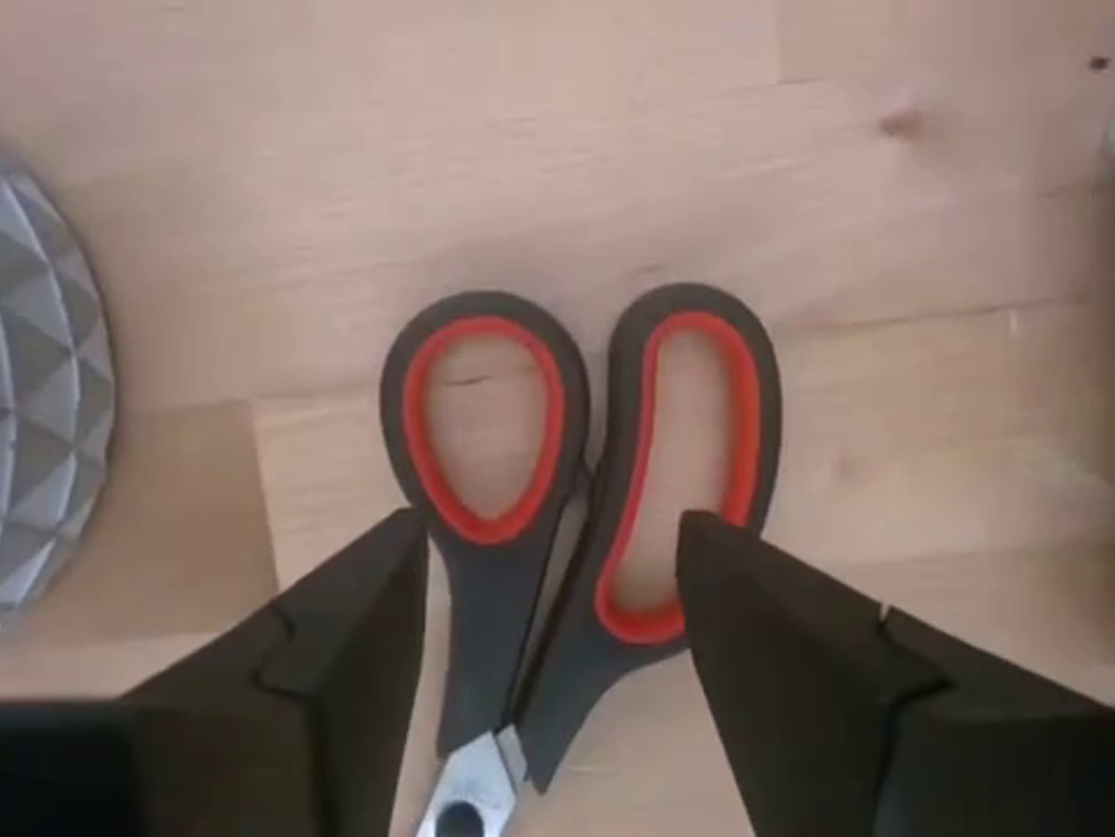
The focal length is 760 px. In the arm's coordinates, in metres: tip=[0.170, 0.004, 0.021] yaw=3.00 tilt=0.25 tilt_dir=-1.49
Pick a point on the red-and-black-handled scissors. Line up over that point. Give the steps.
Red-and-black-handled scissors: at (572, 466)
Going straight down, the gripper lands at: (566, 492)
Gap right in the image ~ 0.001 m
Gap up in the image ~ 0.005 m
Image right, in the arm's axes = (cos(yaw), sin(yaw)) = (cos(3.00), sin(3.00)) = (-0.990, 0.141)
Image up, in the arm's axes = (-sin(yaw), cos(yaw)) = (-0.141, -0.990)
Move = gap right * image right + gap up * image up = 0.001 * (-0.990, 0.141) + 0.005 * (-0.141, -0.990) = (-0.002, -0.005) m
Goal = tip + move = (0.170, 0.004) + (-0.002, -0.005) = (0.168, -0.001) m
Distance to move = sqrt((-0.002)**2 + (-0.005)**2) = 0.005 m
Lined up before the move (within 0.02 m)? 0.005 < 0.02, so yes
